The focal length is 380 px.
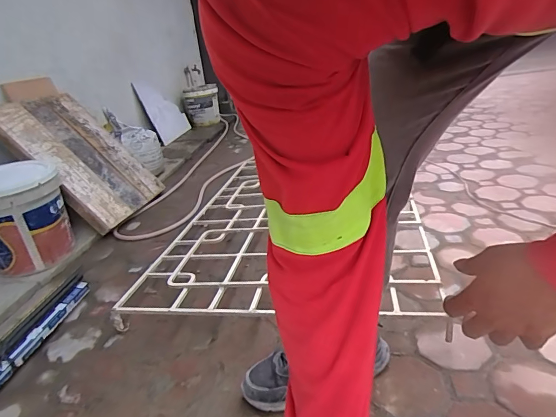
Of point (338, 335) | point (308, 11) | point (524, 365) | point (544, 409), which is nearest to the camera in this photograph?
point (308, 11)

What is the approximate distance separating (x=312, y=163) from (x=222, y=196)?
145.6cm

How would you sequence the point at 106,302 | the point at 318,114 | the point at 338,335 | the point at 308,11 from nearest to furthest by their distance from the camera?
the point at 308,11
the point at 318,114
the point at 338,335
the point at 106,302

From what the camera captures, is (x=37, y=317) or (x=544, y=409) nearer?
(x=544, y=409)

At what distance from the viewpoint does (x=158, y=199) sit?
1.849 m

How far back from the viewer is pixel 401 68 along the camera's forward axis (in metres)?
0.460

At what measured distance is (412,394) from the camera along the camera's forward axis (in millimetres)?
730

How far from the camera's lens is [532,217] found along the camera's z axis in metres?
1.288

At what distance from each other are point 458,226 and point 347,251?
3.851 ft

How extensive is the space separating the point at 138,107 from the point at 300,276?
2.612 metres

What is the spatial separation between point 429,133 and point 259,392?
0.547 m

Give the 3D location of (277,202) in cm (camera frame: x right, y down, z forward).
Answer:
(-0.1, -0.5, 32.3)

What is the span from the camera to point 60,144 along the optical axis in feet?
5.120

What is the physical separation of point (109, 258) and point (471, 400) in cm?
117.3

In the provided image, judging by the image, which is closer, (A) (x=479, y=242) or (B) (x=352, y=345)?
(B) (x=352, y=345)

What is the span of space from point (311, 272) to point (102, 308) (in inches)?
36.55

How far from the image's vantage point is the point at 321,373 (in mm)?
337

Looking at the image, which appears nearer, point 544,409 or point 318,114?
point 318,114

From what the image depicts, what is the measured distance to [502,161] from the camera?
71.95 inches

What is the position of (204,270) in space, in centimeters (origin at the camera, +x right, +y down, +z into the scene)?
(-23.9, 20.2, 123.5)

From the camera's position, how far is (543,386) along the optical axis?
2.374ft

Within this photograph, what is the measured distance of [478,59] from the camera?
1.510 feet

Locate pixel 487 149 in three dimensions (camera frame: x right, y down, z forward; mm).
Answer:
(1141, -320, 2122)
